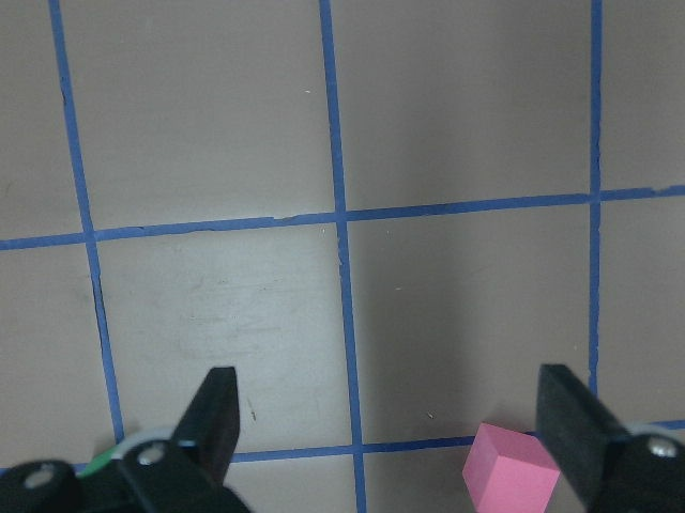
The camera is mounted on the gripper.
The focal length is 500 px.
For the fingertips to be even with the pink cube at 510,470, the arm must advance 0.252 metres.
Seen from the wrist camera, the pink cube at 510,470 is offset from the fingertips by 0.124 metres to the right.
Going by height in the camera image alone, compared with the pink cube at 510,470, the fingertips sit higher.
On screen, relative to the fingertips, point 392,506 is lower.
